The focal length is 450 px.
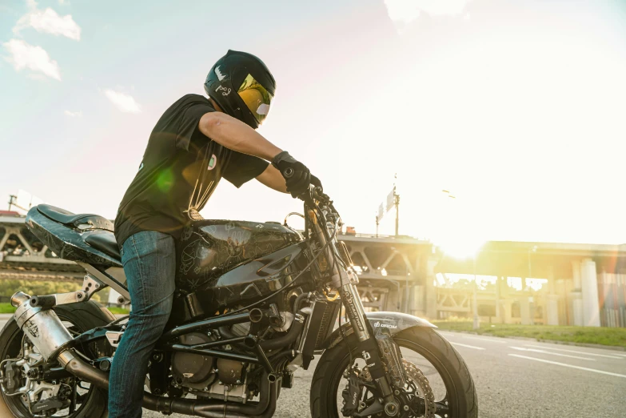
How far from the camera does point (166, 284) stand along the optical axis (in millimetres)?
2434

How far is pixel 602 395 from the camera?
502 centimetres

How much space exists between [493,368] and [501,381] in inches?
58.9

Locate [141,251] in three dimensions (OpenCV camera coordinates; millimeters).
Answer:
(-918, 224, 2416)

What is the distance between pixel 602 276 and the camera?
46938 mm

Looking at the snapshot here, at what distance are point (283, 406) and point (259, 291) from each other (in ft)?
5.83

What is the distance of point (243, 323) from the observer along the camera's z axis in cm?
246

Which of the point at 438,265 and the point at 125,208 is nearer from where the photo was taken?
the point at 125,208

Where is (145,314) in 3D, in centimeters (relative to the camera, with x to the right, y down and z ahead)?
(-89, 56, 241)

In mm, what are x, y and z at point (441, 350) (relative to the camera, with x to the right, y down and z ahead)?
(668, 732, 2346)

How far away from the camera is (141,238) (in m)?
2.43

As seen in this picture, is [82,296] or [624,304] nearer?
[82,296]

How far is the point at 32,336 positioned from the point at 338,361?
6.33 feet

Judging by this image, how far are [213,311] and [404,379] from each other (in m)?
1.08

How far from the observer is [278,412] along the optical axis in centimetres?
349

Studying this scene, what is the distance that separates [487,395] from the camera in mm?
4609

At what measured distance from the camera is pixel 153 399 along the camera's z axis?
2438 millimetres

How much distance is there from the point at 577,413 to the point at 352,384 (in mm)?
2775

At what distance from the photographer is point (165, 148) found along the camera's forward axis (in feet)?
8.05

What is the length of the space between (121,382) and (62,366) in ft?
2.03

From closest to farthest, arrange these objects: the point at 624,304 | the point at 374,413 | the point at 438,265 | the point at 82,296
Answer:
the point at 374,413 < the point at 82,296 < the point at 624,304 < the point at 438,265

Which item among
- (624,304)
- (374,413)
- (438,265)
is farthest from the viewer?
(438,265)

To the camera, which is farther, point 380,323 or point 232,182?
point 232,182
